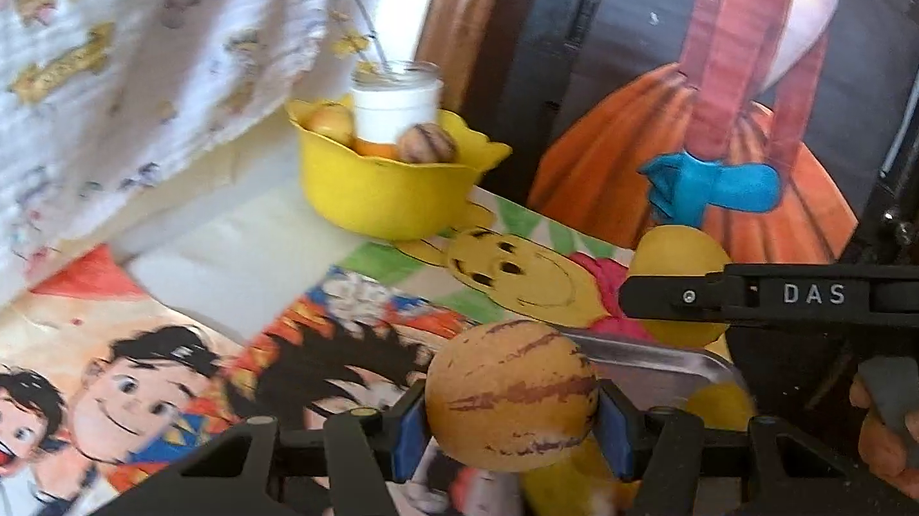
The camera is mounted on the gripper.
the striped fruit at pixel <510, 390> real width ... 1.8 in
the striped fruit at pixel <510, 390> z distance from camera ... 4.6 in
